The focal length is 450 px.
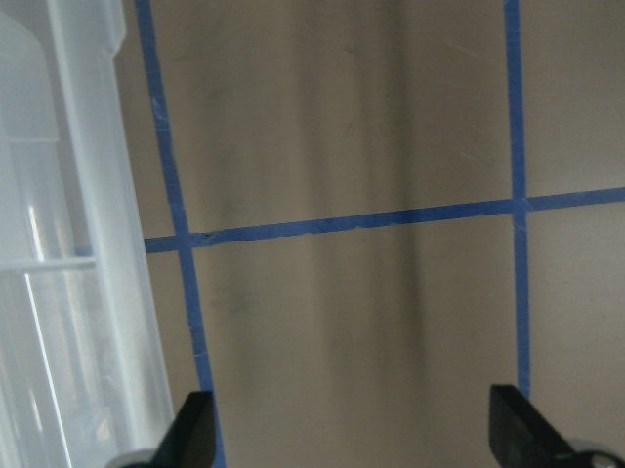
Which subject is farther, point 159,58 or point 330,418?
point 330,418

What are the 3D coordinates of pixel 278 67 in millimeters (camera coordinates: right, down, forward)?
(-23, -109, 298)

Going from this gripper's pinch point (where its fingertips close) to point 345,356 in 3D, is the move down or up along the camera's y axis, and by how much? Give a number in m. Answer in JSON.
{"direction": "down", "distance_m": 0.033}

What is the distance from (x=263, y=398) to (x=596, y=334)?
0.254 metres

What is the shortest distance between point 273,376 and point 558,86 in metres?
0.285

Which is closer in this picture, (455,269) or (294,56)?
(294,56)

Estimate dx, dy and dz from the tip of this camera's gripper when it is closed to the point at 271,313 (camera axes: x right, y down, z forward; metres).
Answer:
(-0.043, 0.000, 0.168)

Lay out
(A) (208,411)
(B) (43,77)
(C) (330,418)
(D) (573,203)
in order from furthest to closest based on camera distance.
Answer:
(C) (330,418)
(D) (573,203)
(B) (43,77)
(A) (208,411)

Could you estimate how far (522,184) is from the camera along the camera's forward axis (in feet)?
1.040

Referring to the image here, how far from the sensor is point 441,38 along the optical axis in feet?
0.976

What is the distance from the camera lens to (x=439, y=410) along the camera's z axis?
1.138 ft

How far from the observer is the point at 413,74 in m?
0.301

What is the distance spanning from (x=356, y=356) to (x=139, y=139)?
0.710 ft

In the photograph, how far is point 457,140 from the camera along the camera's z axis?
310 mm

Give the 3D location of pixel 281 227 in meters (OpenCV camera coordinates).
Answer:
(-0.023, -0.004, 0.317)

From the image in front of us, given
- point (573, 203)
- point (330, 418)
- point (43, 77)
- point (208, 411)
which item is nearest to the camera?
point (208, 411)

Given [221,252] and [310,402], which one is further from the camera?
[310,402]

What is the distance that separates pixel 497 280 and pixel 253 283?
0.176 meters

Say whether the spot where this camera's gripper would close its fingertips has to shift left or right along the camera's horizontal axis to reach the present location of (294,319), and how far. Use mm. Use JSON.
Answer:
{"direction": "left", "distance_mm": 26}

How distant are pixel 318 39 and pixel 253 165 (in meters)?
0.092

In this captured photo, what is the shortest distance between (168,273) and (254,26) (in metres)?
0.176

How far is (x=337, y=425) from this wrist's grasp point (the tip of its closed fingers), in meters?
0.207

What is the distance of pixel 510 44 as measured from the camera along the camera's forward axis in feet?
0.982

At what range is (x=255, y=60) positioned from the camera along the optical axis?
29.7cm

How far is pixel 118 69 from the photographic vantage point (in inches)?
11.58

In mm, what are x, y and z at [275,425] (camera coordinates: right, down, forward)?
(-29, 146, 345)

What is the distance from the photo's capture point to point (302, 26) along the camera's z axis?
294 millimetres
